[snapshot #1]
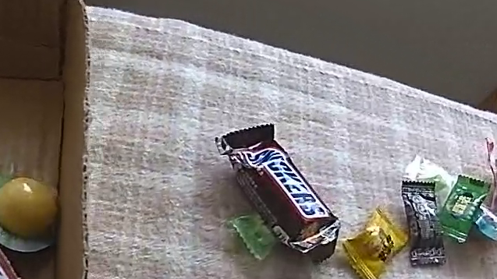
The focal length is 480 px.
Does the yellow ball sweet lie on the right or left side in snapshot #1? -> left
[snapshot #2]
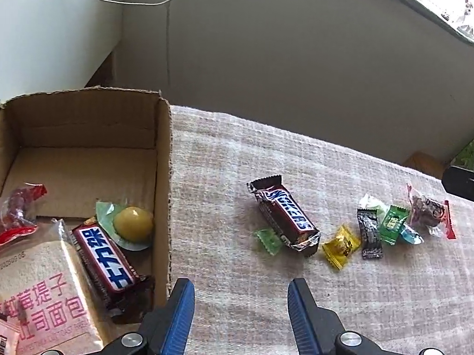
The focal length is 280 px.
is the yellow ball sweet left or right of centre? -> left
